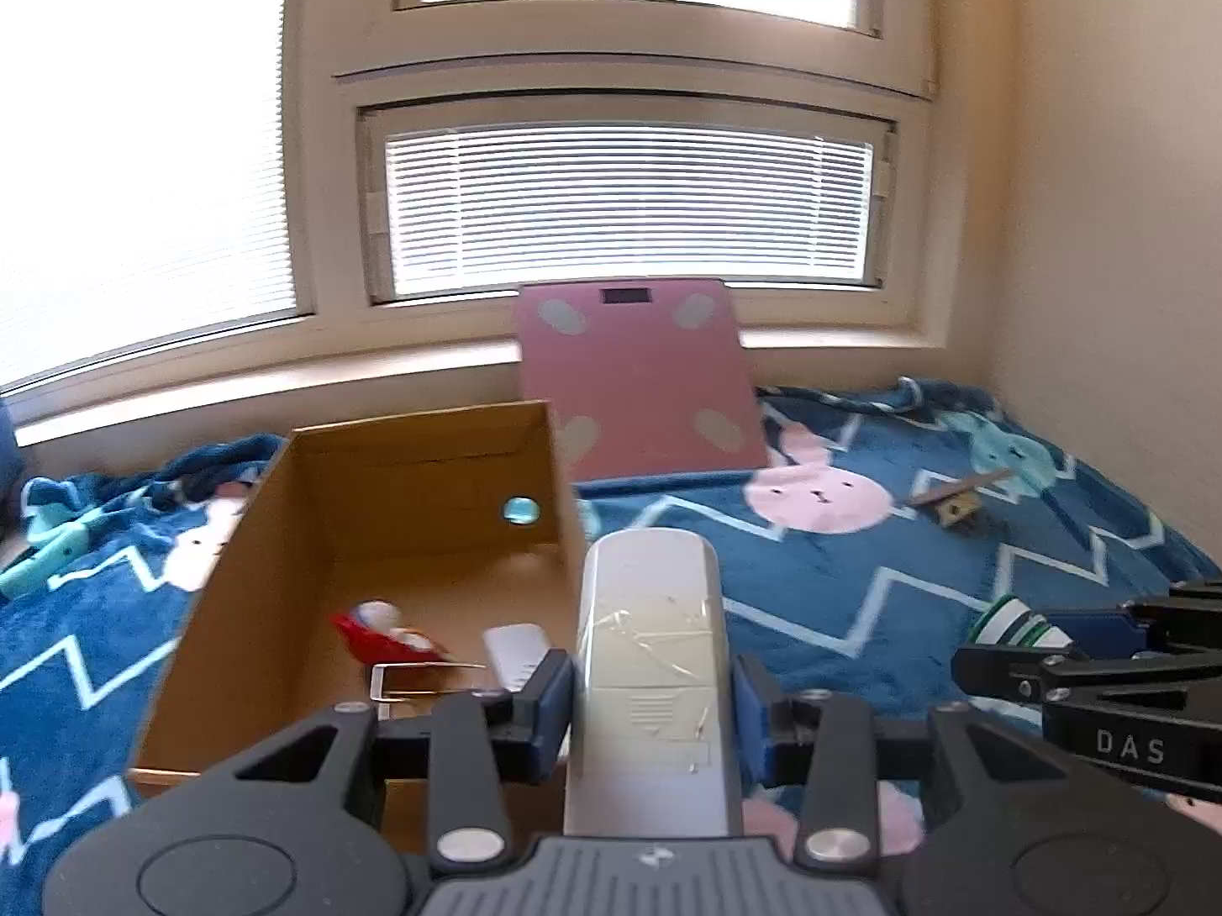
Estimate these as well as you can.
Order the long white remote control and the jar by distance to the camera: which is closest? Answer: long white remote control
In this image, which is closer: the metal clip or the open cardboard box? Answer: open cardboard box
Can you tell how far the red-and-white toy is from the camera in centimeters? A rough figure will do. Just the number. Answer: 37
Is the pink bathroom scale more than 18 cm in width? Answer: yes
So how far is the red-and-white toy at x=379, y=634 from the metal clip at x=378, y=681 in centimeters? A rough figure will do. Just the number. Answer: 3
